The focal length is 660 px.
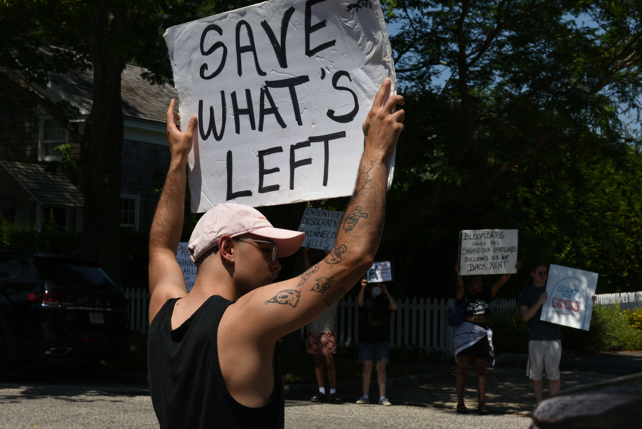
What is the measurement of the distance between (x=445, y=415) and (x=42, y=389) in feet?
18.1

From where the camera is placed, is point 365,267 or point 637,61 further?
point 637,61

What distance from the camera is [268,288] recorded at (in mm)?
1784

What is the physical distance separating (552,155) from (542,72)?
1.60m

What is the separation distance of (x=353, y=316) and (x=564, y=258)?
24.4 ft

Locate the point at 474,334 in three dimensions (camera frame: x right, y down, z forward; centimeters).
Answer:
(198, 155, 852)

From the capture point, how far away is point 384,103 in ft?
7.13

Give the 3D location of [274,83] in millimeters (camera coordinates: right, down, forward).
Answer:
(-186, -529, 2666)

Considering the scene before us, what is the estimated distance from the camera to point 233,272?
1.99 metres

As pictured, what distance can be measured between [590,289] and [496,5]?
4.81 m

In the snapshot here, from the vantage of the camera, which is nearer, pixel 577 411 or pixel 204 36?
pixel 577 411

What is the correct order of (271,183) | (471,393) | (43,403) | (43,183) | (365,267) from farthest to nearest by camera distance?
(43,183), (471,393), (43,403), (271,183), (365,267)

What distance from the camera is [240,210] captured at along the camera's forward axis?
6.61ft

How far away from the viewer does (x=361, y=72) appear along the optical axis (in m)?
2.41

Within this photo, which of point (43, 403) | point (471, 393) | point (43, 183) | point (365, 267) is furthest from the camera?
point (43, 183)

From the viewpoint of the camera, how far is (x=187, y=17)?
13.2 m

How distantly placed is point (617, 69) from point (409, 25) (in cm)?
341

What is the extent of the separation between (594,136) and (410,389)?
16.7ft

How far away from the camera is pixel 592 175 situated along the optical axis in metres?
21.7

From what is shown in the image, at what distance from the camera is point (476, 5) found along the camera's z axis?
1034 centimetres

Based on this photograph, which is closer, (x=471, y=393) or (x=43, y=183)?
(x=471, y=393)

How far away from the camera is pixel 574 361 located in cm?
1368

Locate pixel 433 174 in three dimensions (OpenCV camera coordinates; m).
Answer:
(1.72, -0.61, 10.05)
